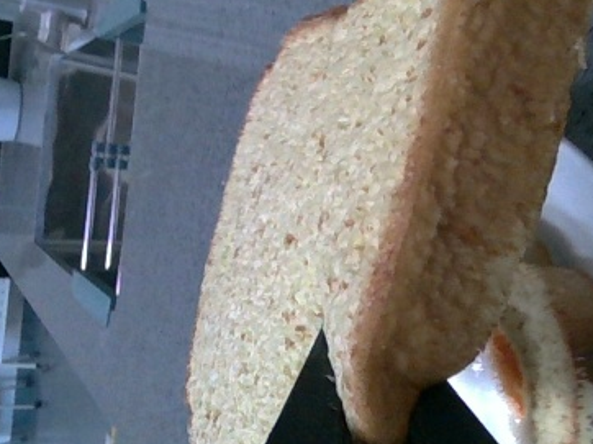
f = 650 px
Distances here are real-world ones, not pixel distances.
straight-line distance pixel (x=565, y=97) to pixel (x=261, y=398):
3 inches
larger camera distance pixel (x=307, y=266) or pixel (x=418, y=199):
Pixel (x=307, y=266)
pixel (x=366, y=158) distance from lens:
4 inches
